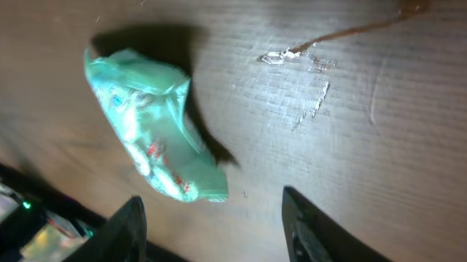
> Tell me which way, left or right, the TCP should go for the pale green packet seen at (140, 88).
left
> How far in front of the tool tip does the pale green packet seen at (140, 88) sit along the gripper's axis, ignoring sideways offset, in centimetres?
5.7
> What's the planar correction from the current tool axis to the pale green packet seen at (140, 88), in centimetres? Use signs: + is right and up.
(-3.3, 2.6)
